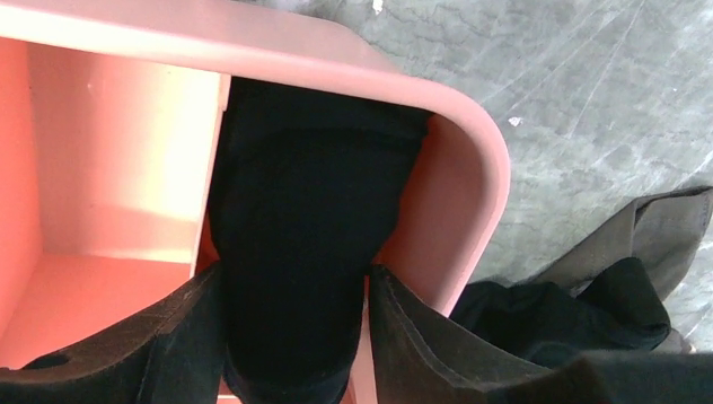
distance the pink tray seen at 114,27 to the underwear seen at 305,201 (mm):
59
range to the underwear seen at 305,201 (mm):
122
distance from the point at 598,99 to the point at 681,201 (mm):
78
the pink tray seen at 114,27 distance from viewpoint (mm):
79
